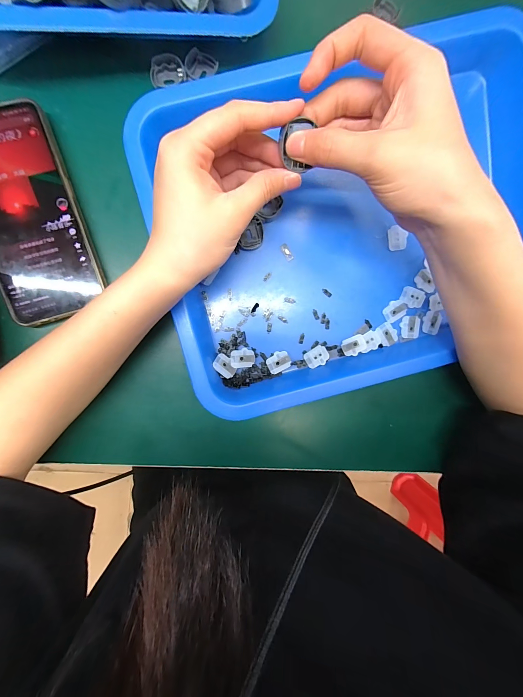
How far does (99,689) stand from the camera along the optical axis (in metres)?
0.137

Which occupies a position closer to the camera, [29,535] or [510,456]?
[29,535]

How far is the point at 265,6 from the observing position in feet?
0.728

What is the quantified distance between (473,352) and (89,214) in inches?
13.28

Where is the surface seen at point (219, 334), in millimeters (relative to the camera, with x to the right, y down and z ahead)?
(-38, -12, 255)

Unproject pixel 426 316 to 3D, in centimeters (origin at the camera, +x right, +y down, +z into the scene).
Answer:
(15.8, -3.1, 27.2)

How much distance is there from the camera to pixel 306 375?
0.263 metres

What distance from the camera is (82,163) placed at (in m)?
0.241

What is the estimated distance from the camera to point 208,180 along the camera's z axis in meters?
0.169

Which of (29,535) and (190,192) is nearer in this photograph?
(190,192)

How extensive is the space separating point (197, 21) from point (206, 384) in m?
0.279

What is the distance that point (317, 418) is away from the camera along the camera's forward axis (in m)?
0.283

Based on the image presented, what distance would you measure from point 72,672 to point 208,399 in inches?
6.19

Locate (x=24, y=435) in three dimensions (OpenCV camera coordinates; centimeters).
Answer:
(-15.5, 5.7, 18.5)

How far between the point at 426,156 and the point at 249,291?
0.153 meters

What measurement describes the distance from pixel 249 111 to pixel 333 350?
188 mm

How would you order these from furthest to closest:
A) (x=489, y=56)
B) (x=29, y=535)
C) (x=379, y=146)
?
(x=489, y=56)
(x=29, y=535)
(x=379, y=146)

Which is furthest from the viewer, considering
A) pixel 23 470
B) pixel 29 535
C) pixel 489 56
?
pixel 489 56

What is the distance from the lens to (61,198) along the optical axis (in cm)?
22.9

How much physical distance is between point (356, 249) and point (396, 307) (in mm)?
65

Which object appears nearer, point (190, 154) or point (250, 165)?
point (190, 154)

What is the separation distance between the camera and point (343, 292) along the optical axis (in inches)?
10.41

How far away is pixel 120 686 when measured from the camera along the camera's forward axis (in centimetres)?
13.9
